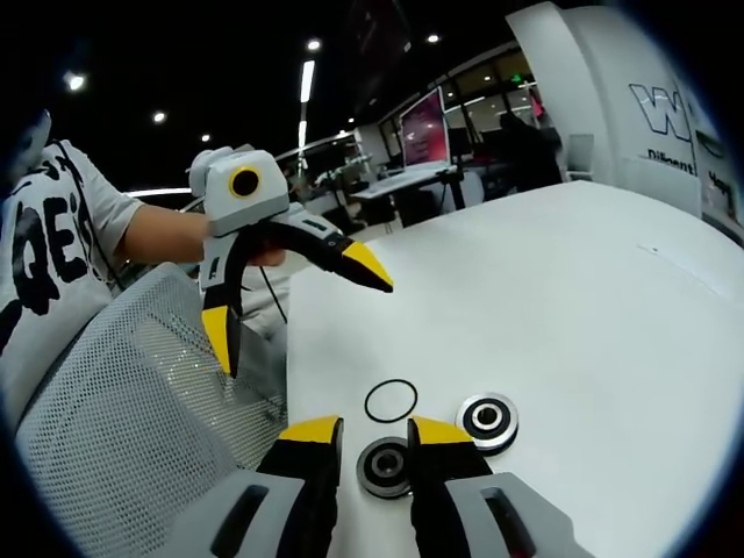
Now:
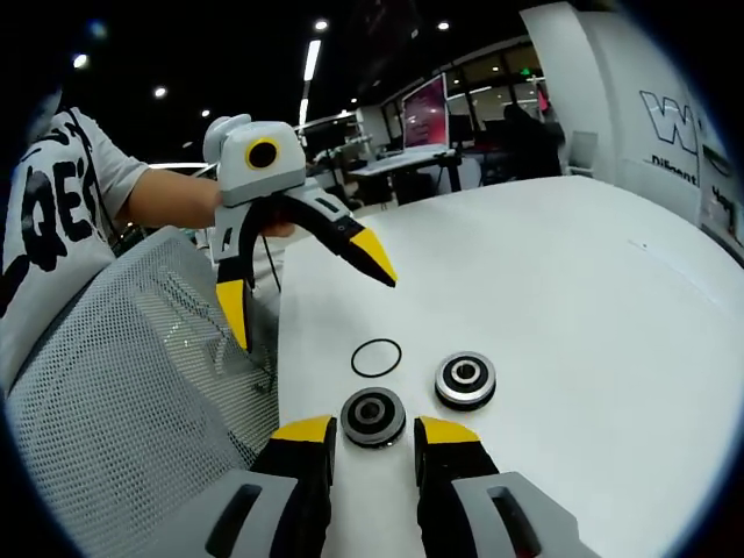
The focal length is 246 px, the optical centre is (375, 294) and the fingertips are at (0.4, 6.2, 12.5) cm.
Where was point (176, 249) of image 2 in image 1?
[174, 286]
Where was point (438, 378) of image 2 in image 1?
[458, 424]
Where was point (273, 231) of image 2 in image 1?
[264, 259]
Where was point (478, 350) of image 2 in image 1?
[497, 389]
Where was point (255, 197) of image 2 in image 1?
[242, 225]
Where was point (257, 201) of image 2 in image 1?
[244, 229]
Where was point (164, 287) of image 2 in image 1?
[166, 326]
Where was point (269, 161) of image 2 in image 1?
[252, 188]
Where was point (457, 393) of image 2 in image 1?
[479, 440]
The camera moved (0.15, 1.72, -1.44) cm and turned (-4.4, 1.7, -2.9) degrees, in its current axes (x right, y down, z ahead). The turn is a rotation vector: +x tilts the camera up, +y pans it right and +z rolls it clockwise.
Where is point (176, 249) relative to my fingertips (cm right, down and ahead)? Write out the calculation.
Same point in image 1: (174, 286)
Lens distortion: too large to triangulate
Depth ≈ 20.5 cm
Right of the camera ≈ -22.3 cm
Down from the camera ≈ -5.1 cm
From the fingertips = (right, down, depth) - fingertips = (-22.3, -5.1, 20.5) - (0.4, 6.2, 12.5) = (-22.7, -11.3, 8.0) cm
Between the fingers? no
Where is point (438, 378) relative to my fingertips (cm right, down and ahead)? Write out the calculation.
Same point in image 1: (458, 424)
Lens distortion: too large to triangulate
Depth ≈ 15.5 cm
Right of the camera ≈ 4.2 cm
Down from the camera ≈ 5.6 cm
From the fingertips = (right, down, depth) - fingertips = (4.2, 5.6, 15.5) - (0.4, 6.2, 12.5) = (3.8, -0.6, 3.0) cm
Between the fingers? no
